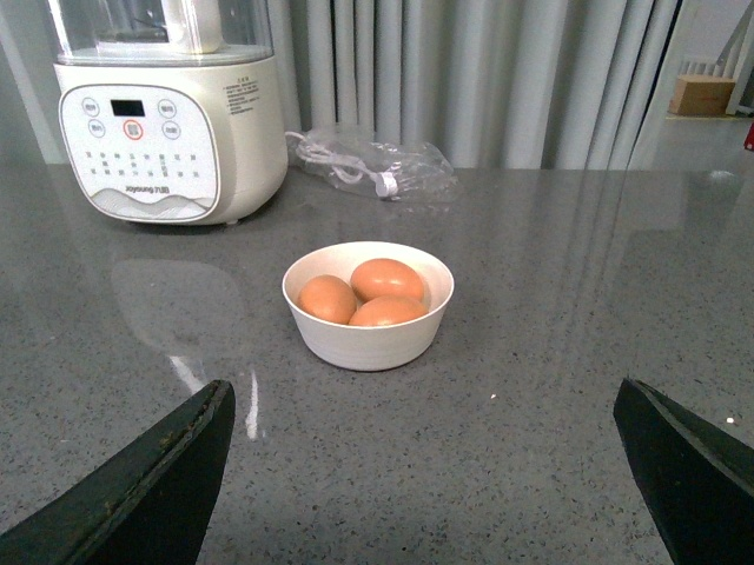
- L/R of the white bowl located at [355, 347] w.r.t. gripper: left
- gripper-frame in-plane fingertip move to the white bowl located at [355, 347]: left: 2.3 cm; down: 10.9 cm
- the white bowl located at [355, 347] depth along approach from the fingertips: 15.9 cm
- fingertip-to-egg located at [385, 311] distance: 20.1 cm
